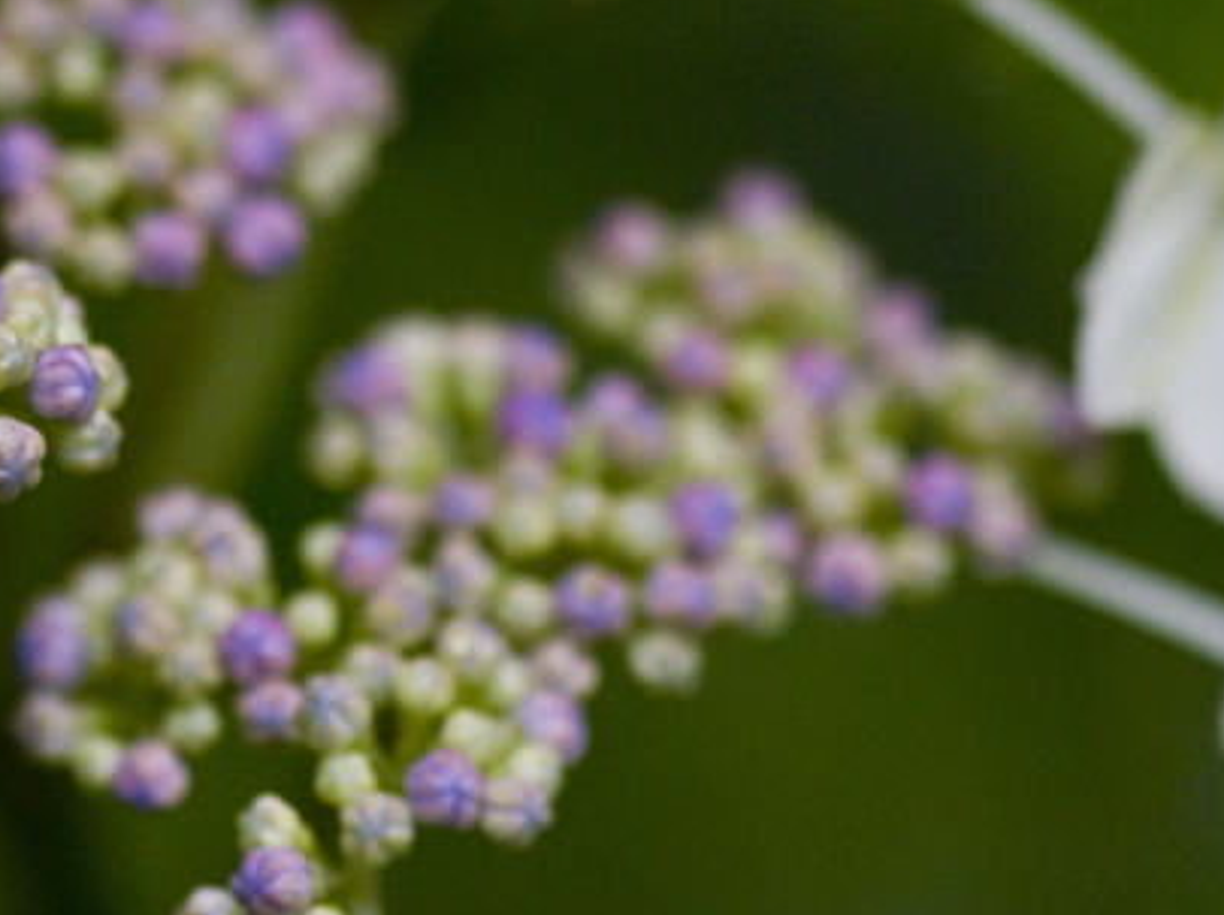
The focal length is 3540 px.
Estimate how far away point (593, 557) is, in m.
0.169
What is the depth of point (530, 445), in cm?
16.8
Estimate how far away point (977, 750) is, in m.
0.235
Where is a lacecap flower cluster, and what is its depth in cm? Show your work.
Pixel: (542, 545)
Opposite edges: (71, 771), (977, 336)
Span in pixels = sqrt((977 - 71)^2 + (771 - 336)^2) = 1005 px
Physical span: about 4.8 cm
Depth = focal length * physical span / span in pixels = 3540 * 4.8 / 1005 = 16.9 cm
